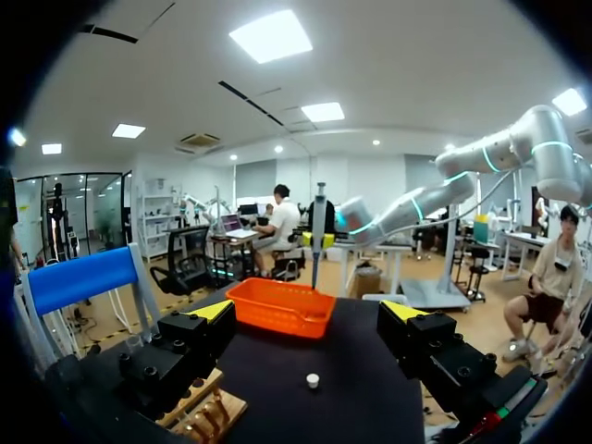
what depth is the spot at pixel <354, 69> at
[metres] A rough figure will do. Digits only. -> 1.6
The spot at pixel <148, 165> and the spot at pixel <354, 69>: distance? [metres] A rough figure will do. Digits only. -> 4.6
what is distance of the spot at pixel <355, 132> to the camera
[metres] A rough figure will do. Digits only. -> 3.5
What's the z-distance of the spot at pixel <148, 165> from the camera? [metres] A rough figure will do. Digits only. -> 3.3
